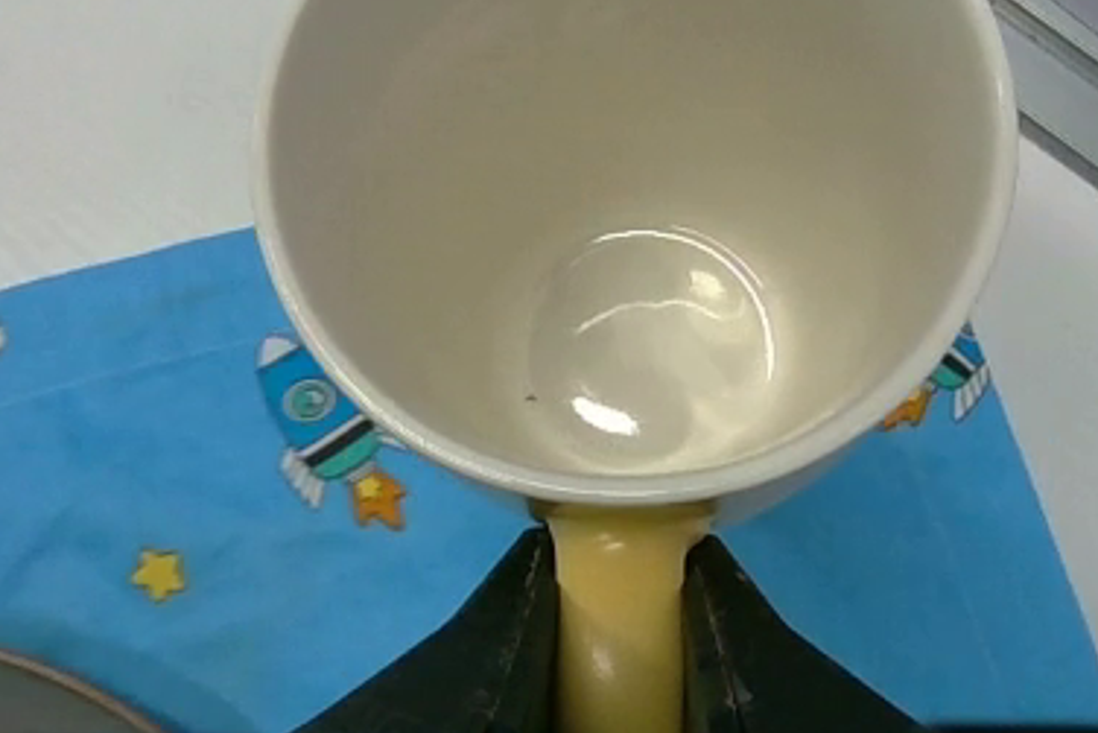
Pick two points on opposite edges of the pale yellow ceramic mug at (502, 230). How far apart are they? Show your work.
Actual size: about 6.8 cm
Edge pixels: (268, 99), (859, 430)
Apparent size = sqrt((859 - 268)^2 + (430 - 99)^2) = 677 px
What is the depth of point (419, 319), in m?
0.143
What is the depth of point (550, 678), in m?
0.110
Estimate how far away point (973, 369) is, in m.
0.295
